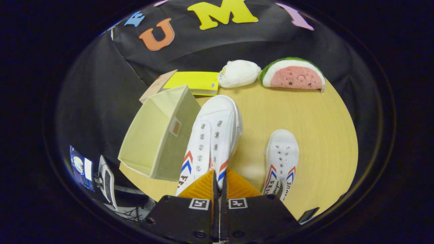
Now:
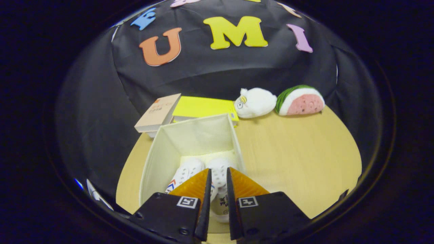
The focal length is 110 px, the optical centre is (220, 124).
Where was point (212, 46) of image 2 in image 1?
[201, 28]
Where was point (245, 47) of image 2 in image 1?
[234, 24]
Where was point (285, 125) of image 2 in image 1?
[265, 97]
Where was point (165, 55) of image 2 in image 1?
[162, 40]
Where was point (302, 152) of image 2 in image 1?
[272, 128]
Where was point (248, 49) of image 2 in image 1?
[237, 25]
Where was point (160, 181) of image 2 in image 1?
[142, 135]
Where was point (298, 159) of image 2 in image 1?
[262, 135]
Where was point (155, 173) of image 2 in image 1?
[139, 128]
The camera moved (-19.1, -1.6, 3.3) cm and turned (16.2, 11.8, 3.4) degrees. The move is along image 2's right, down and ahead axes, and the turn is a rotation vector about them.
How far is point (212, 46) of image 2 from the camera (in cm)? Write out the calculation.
Same point in image 1: (201, 28)
Lens distortion: too large to triangulate
Depth ≈ 46.5 cm
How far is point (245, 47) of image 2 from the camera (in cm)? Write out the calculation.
Same point in image 1: (234, 24)
Lens distortion: too large to triangulate
Depth ≈ 46.2 cm
